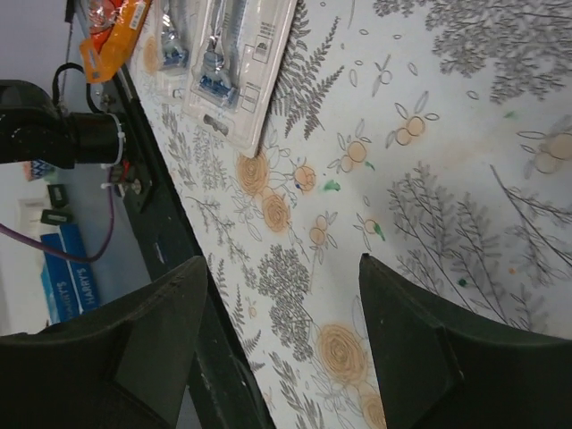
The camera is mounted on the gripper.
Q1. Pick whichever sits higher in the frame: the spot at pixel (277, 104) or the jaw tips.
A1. In the frame, the spot at pixel (277, 104) appears higher than the jaw tips.

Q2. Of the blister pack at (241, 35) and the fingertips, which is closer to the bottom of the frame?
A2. The fingertips are nearer the bottom of the frame than the blister pack at (241, 35).

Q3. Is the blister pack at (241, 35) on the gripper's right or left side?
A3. Hmm, left.

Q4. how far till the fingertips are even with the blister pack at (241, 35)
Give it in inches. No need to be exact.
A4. 8 inches forward.

